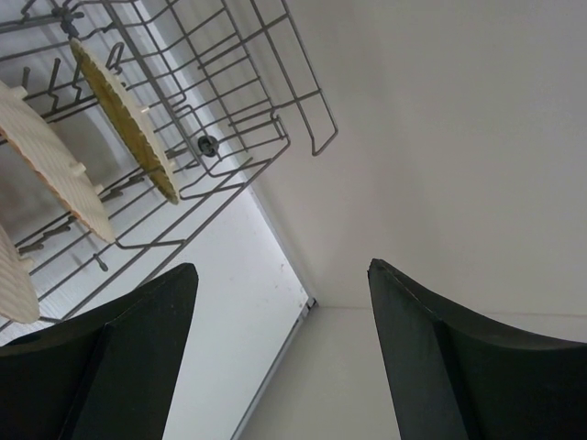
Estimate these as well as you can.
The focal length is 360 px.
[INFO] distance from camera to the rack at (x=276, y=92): 51.4 cm
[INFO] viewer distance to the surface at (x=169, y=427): 48.9 cm
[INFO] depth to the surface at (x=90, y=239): 43.2 cm
